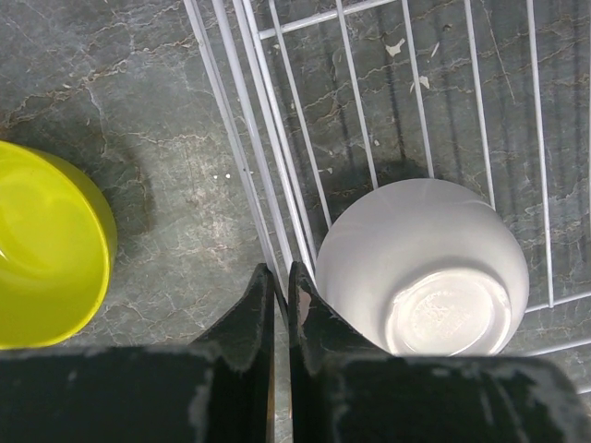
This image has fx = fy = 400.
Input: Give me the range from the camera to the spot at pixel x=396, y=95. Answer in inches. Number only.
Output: 8.9
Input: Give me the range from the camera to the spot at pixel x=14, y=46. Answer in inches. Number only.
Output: 8.4
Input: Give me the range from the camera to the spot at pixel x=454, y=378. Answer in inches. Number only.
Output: 1.3
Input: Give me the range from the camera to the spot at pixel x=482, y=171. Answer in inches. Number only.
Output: 9.5
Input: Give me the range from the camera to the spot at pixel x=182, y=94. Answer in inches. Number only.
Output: 8.8
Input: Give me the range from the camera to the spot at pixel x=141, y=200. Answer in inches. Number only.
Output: 9.5
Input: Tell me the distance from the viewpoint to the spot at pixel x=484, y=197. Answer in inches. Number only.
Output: 9.7
